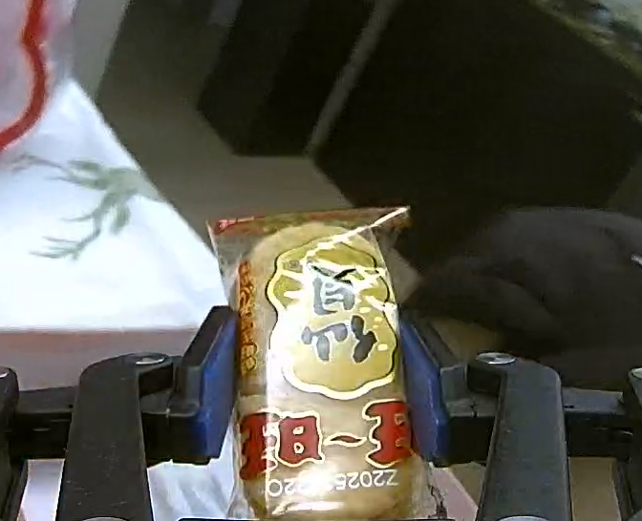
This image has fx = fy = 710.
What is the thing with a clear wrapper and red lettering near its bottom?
A wrapped snack

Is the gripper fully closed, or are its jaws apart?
The jaws are apart, with an item between them.

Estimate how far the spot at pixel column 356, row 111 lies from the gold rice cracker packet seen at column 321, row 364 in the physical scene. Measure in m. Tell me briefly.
I get 2.32 metres.

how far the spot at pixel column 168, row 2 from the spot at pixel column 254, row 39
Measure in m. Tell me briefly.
Around 1.08 metres.

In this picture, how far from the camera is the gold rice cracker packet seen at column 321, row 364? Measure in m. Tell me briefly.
Approximately 0.13 metres.

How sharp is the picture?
Somewhat soft and grainy

